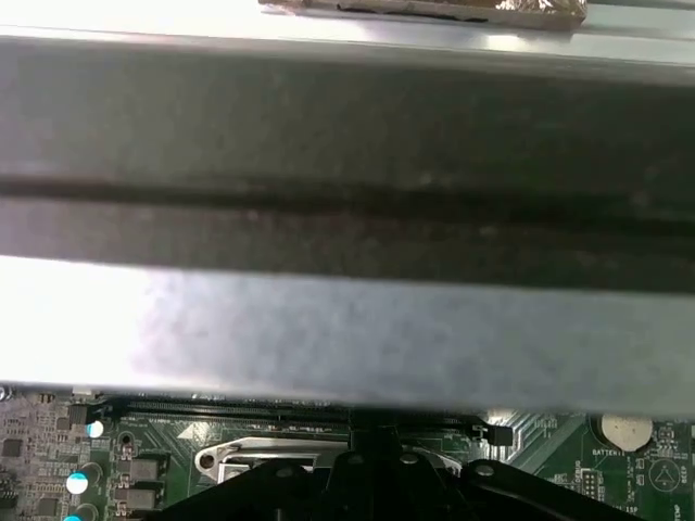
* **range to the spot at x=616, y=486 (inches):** 6.6
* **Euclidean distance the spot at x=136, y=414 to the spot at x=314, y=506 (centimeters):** 10.5
